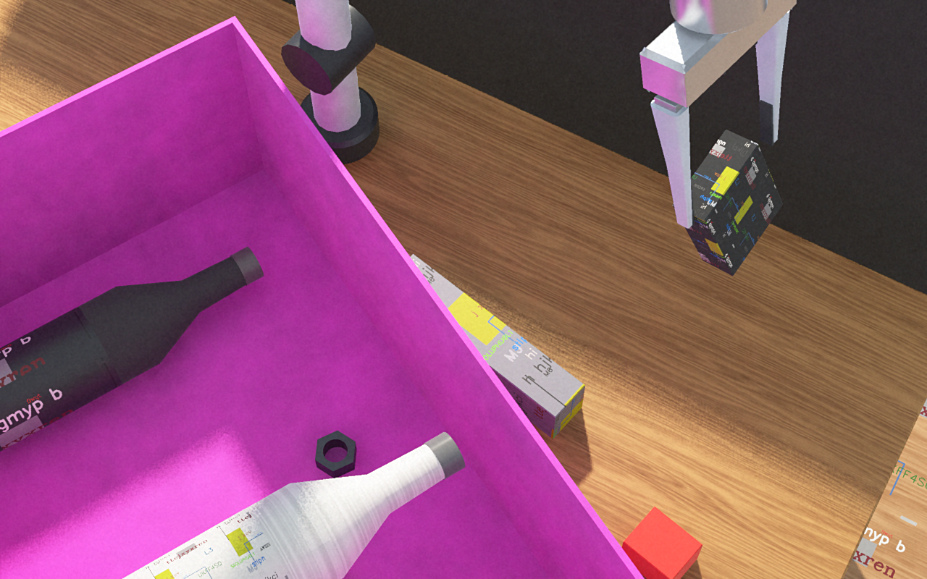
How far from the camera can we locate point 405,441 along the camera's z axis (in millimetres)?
1303

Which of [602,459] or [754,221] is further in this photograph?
[602,459]

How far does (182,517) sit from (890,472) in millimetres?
593

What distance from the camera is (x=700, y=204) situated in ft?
3.532

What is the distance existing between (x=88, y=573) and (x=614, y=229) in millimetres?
550

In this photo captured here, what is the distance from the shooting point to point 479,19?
1.623m

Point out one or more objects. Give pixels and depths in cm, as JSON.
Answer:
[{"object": "nut", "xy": [332, 443], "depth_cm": 129.3}, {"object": "box", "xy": [731, 202], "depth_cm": 108.8}]

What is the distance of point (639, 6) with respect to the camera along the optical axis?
1.469 m

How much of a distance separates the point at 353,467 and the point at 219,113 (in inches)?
12.89

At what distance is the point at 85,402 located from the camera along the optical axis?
1287mm

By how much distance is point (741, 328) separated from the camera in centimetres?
135.7

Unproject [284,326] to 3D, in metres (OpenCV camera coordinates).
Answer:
(-0.158, 0.033, 1.356)

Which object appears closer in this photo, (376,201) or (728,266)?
(728,266)

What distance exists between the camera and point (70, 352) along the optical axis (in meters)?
1.263

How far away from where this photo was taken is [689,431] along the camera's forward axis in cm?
130.9

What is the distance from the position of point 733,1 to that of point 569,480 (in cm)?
34.1

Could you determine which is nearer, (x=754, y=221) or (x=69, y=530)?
(x=754, y=221)

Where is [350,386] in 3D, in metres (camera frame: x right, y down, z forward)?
(-0.097, 0.084, 1.328)
